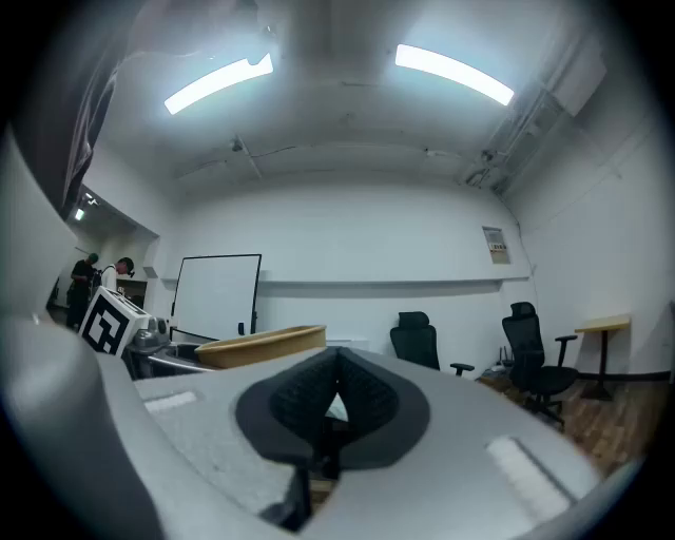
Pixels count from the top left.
**0.8 m — is pixel 347,185 closer than that to the camera? (yes/no)**
No

**How far back from the lens is pixel 452,275 in m?**
1.55 m

**Report the depth difference of pixel 229,186 with respect to pixel 375,284. I need it in m.**
0.35 m

**Tell me the distance between the camera and pixel 421,219. I need it in m.**
1.77 m

**Could you estimate how far pixel 436,293 is from the camera in m?**
1.63 m

**Using depth, how far is pixel 452,275 from pixel 229,186 in m?**
3.31 m

**From the camera, how far is pixel 380,212 in m?**
1.80 m

**What's the length of the vector from pixel 375,284 to pixel 380,212 in m?**
0.85 m

